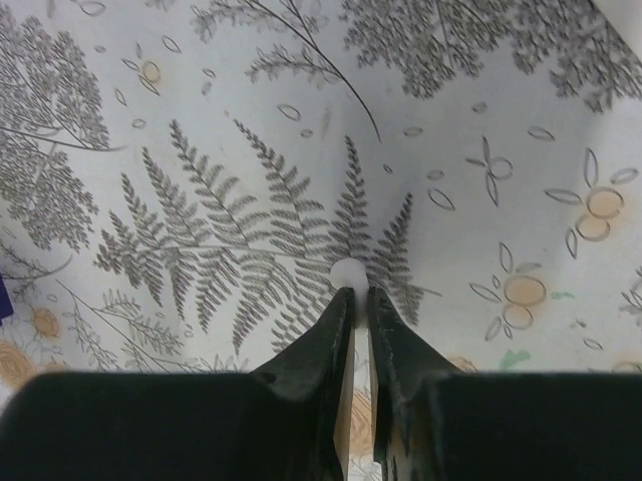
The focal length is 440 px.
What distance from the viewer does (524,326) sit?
141 millimetres

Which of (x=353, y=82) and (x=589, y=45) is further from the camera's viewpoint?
(x=353, y=82)

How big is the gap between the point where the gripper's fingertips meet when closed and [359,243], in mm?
21

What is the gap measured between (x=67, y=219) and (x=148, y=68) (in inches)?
3.55

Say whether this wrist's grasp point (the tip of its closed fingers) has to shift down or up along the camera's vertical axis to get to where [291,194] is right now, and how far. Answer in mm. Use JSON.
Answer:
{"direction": "up", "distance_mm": 37}

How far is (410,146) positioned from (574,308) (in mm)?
74

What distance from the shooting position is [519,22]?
11.4 cm

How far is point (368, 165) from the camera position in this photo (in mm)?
146

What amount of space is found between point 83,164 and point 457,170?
161 millimetres

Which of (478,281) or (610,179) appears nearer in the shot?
(610,179)

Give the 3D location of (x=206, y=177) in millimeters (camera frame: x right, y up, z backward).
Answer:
(-44, 24, -175)

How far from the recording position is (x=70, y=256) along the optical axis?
22.3 centimetres

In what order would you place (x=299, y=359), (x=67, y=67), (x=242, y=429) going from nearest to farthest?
1. (x=242, y=429)
2. (x=299, y=359)
3. (x=67, y=67)

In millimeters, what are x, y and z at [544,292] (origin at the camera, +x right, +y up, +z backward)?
(73, -17, -135)

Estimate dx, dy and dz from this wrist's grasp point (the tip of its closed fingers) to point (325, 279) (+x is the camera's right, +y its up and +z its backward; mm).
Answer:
(-12, 5, -19)

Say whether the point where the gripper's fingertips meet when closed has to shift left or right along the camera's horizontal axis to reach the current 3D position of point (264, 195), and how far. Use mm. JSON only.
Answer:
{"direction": "left", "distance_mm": 35}

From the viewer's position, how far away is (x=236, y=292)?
0.19 metres

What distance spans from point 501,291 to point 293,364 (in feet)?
0.29

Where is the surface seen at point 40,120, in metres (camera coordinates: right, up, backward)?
(-0.122, 0.052, -0.201)

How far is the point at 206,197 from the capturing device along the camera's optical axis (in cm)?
17.8

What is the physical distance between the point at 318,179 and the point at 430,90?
0.161ft

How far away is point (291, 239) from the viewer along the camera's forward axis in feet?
0.55

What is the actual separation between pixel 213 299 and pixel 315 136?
88mm

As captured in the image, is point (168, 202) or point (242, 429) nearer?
point (242, 429)

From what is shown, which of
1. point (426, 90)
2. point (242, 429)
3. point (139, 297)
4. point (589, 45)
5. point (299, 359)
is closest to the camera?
point (242, 429)

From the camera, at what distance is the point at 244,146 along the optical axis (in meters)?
0.16

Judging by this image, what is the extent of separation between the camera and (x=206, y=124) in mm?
167
